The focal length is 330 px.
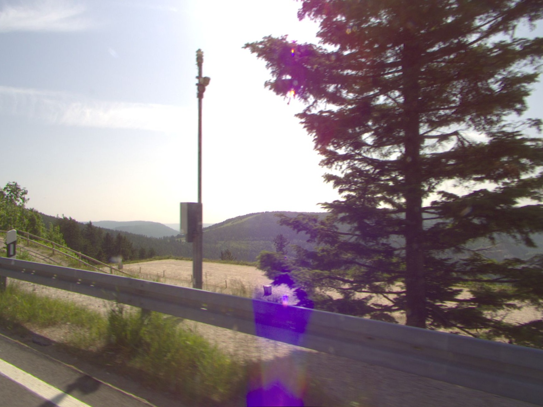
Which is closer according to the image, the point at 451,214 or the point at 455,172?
the point at 451,214

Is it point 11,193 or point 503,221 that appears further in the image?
point 11,193

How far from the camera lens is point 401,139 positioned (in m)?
6.52

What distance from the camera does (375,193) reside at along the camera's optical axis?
8.47 meters

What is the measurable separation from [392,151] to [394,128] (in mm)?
1289

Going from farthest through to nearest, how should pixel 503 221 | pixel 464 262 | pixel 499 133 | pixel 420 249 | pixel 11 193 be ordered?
pixel 11 193 > pixel 464 262 > pixel 420 249 > pixel 499 133 > pixel 503 221

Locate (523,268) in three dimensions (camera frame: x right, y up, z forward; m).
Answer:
(4.63, -1.14, 5.93)

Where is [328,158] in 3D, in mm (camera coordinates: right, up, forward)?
(1448, 1100, 8502)

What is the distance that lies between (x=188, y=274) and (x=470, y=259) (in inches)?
2124

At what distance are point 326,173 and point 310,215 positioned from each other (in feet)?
4.18

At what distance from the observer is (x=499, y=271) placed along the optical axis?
19.1ft

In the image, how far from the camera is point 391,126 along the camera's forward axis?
6.17 metres

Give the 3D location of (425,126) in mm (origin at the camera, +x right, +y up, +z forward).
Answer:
(2944, 1425, 6312)

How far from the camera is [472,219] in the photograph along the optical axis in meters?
4.75

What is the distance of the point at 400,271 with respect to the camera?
8441 mm

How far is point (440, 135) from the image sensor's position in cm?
683

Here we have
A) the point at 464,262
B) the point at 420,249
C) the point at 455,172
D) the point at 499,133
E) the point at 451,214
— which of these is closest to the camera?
the point at 451,214

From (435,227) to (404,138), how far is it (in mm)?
2072

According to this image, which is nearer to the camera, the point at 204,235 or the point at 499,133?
the point at 499,133

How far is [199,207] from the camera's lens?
21.5 feet

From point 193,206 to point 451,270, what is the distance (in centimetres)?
564

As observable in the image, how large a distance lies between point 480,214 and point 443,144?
3.18 m

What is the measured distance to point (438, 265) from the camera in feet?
22.8
